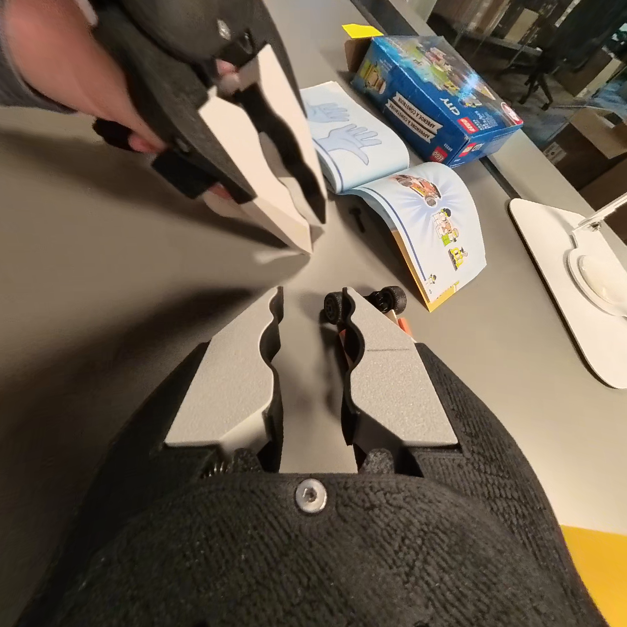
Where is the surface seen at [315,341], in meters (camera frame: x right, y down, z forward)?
(0.001, 0.018, 0.168)

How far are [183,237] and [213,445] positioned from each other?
14.6 centimetres

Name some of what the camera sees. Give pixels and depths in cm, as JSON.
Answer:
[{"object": "small black peg", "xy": [356, 217], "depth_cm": 22.6}, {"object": "white board", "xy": [559, 278], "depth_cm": 27.8}]

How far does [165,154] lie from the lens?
130 millimetres

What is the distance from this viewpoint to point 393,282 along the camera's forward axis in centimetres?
20.9

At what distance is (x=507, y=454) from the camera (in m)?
0.061

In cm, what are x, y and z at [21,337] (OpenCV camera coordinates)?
(-13.6, 1.1, 12.3)

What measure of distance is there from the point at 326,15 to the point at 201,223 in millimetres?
427

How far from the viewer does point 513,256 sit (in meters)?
0.275

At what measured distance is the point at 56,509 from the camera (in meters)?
0.104

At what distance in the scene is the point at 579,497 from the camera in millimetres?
179

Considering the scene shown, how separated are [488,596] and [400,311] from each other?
15.3cm

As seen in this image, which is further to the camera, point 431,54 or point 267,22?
point 431,54

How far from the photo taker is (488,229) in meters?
0.282

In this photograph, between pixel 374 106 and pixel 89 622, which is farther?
pixel 374 106

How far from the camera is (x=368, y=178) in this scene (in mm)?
239

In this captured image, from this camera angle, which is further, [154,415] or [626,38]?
[626,38]

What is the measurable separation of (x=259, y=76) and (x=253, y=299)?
116 mm
